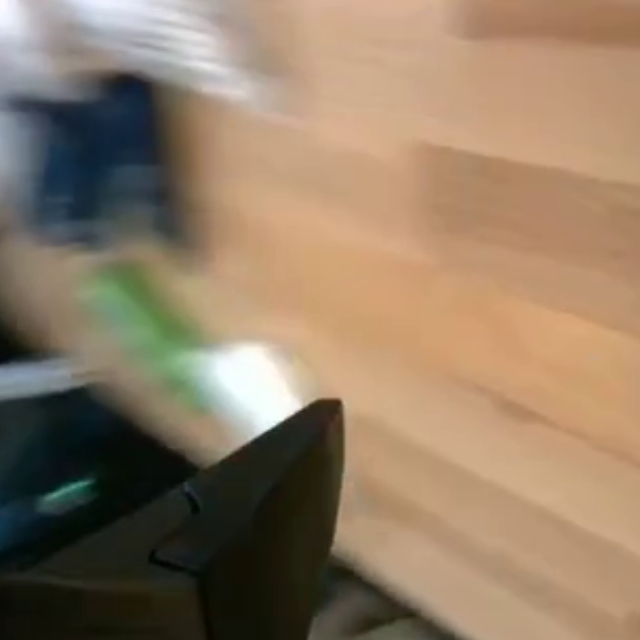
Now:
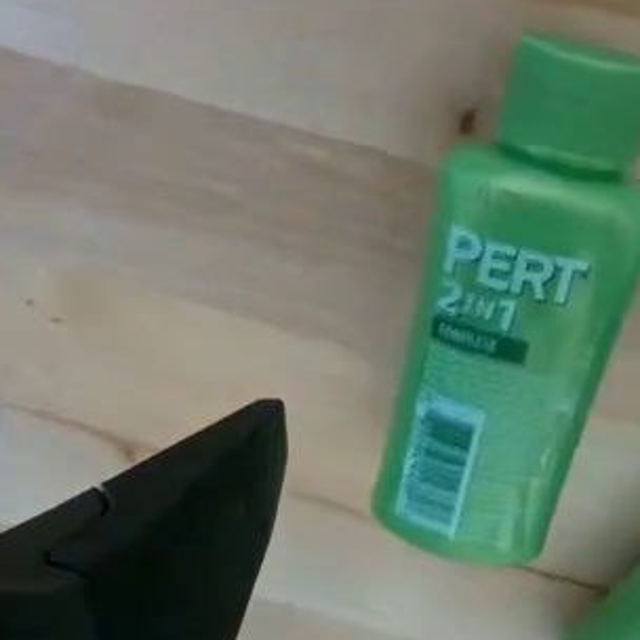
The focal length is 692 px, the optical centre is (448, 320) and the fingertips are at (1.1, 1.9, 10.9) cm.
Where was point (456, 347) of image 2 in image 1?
out of view
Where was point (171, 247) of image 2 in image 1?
[533, 269]
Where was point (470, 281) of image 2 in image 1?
out of view
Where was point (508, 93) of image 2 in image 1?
out of view
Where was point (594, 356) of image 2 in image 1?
out of view
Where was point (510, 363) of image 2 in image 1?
out of view
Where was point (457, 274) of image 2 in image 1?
out of view
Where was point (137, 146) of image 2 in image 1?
[508, 200]
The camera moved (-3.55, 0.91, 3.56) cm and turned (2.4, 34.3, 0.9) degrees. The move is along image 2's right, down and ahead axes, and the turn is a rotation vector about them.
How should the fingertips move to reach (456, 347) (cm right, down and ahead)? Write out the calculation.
Match in image 1: out of view, so can't triangulate
Depth by eye ≈ 11.4 cm
Right of the camera = (x - centre x) * depth / focal length = (456 - 448) * 11.4 / 692 = 0.1 cm
Down from the camera = (y - centre y) * depth / focal length = (347 - 320) * 11.4 / 692 = 0.4 cm
Offset = (right, down, depth) - fingertips = (0.1, 0.4, 11.4) - (1.1, 1.9, 10.9) = (-1.0, -1.5, 0.5) cm
Between the fingers? maybe
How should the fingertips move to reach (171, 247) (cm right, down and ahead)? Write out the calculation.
Match in image 1: (533, 269)
Lens distortion: small
Without the rotation = (533, 269) rotated by (-2.4, -34.3, -0.9) degrees = (90, 297)
Parallax in x = 90 - 171 = -81 px
Pixels from centre = 90 - 448 = -358 px
Depth = (focal length * move right - pixels from centre * move ahead) / parallax = (692 * (-3.55) - (-358) * 3.56) / (-81) = (-2456.6 - (-1274.48)) / (-81) = -1182.12 / (-81) = 14.6 cm
Right of the camera = (x - centre x) * depth / focal length = (171 - 448) * 14.6 / 692 = -5.8 cm
Down from the camera = (y - centre y) * depth / focal length = (247 - 320) * 14.6 / 692 = -1.5 cm
Offset = (right, down, depth) - fingertips = (-5.8, -1.5, 14.6) - (1.1, 1.9, 10.9) = (-6.9, -3.4, 3.7) cm
Between the fingers? no
